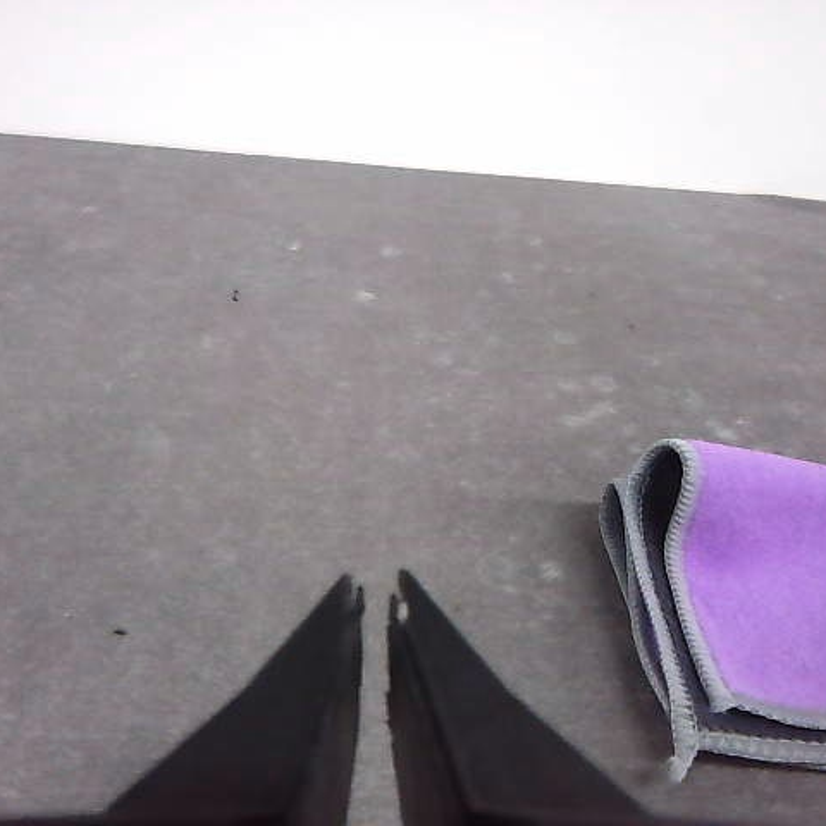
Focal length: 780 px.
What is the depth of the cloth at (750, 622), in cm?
26.2
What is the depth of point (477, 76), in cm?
66.7
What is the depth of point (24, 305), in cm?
42.9
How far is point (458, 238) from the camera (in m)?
0.577
